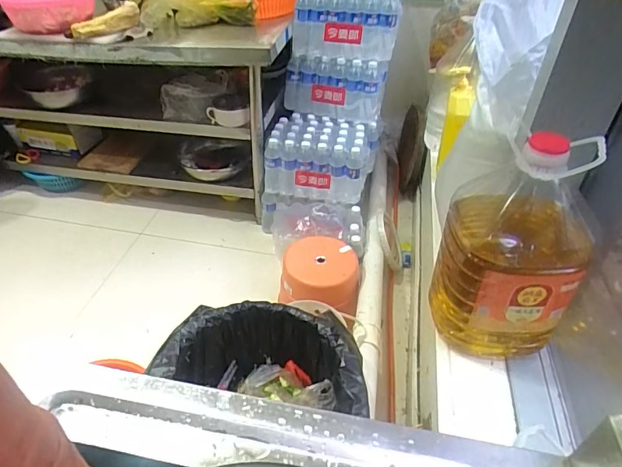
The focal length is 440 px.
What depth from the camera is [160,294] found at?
181.2 centimetres

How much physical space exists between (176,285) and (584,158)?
1505 mm

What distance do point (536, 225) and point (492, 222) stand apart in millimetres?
87

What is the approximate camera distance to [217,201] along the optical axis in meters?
2.20

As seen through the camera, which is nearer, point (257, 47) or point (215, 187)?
point (257, 47)

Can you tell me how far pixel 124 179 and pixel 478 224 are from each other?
1733 millimetres

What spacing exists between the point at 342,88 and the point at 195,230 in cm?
96.9

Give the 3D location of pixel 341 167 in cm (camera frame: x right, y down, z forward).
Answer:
(11.6, -26.2, 177.7)

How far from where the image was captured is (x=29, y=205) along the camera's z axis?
7.324 ft

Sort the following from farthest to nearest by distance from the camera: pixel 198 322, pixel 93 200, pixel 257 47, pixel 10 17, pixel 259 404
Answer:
1. pixel 93 200
2. pixel 10 17
3. pixel 257 47
4. pixel 198 322
5. pixel 259 404

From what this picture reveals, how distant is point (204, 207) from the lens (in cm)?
224.9

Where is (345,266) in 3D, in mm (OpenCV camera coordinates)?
(114, 114, 1536)

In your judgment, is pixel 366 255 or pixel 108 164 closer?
pixel 366 255

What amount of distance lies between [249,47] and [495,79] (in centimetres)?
82.4

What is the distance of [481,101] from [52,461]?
4.026 feet

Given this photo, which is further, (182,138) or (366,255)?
(182,138)

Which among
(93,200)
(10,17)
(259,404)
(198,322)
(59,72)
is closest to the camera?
(259,404)

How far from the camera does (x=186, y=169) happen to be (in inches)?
82.45

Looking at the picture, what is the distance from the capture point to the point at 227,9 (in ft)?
5.79

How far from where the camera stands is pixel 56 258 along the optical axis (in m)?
2.02

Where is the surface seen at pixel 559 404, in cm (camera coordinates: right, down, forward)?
(55.0, 38.1, 104.1)

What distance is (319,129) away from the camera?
1.90 m

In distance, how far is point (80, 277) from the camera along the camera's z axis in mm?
1934
